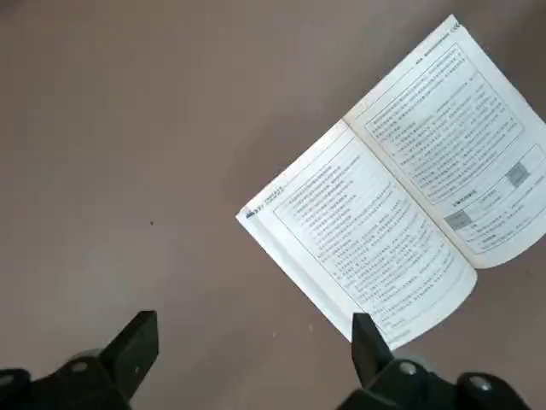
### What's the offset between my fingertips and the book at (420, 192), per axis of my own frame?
167 mm right, 42 mm up and 222 mm forward

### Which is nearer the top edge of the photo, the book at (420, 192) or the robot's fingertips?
the book at (420, 192)

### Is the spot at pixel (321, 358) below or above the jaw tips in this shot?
below

